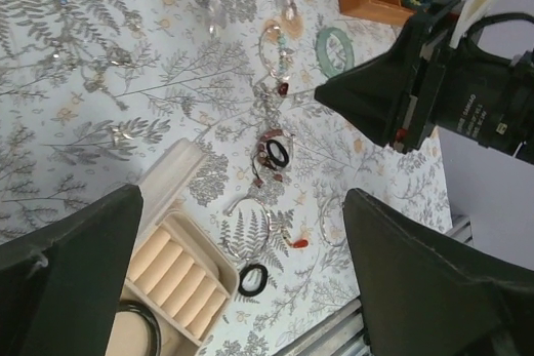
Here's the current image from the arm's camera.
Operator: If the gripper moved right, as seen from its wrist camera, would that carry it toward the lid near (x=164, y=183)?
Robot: No.
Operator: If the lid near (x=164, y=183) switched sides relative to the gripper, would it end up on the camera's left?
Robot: No.
